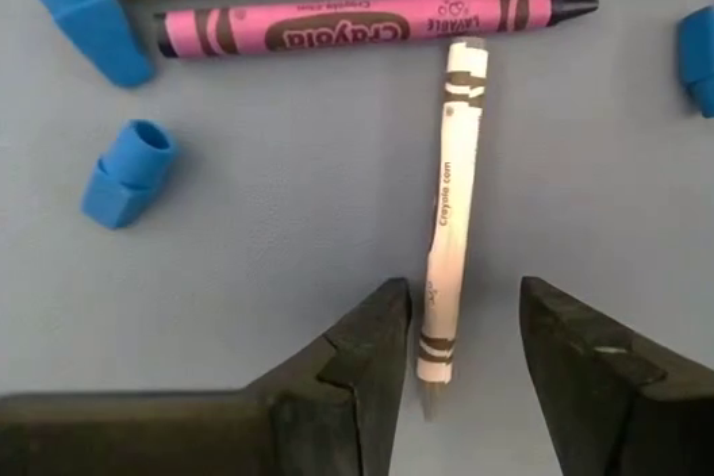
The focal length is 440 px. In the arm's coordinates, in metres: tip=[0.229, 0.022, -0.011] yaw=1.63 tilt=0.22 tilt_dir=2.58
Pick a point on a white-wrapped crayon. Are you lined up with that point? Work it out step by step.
White-wrapped crayon: pixel (446, 204)
Going straight down, the gripper lands at: (460, 306)
Error right in the picture: about -0.005 m
Error up in the picture: about 0.025 m
Picture right, in the arm's axes = (cos(yaw), sin(yaw)) = (cos(1.63), sin(1.63)) = (-0.059, 0.998)
Picture up, in the arm's axes = (-sin(yaw), cos(yaw)) = (-0.998, -0.059)
Move = error right * picture right + error up * picture up = -0.005 * (-0.059, 0.998) + 0.025 * (-0.998, -0.059) = (-0.025, -0.006) m
Target = tip + move = (0.229, 0.022) + (-0.025, -0.006) = (0.204, 0.016) m
Distance to move = sqrt((-0.025)^2 + (-0.006)^2) = 0.026 m
Lined up (within 0.02 m)? 0.026 >= 0.02, so no
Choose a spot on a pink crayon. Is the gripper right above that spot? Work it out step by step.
Pink crayon: pixel (365, 22)
Going straight down, the gripper lands at: (460, 306)
Error right in the picture: about -0.022 m
Error up in the picture: about 0.062 m
Picture right, in the arm's axes = (cos(yaw), sin(yaw)) = (cos(1.63), sin(1.63)) = (-0.059, 0.998)
Picture up, in the arm's axes = (-sin(yaw), cos(yaw)) = (-0.998, -0.059)
Move = error right * picture right + error up * picture up = -0.022 * (-0.059, 0.998) + 0.062 * (-0.998, -0.059) = (-0.061, -0.026) m
Target = tip + move = (0.229, 0.022) + (-0.061, -0.026) = (0.168, -0.004) m
Distance to move = sqrt((-0.061)^2 + (-0.026)^2) = 0.066 m
Lined up (within 0.02 m)? 0.066 >= 0.02, so no
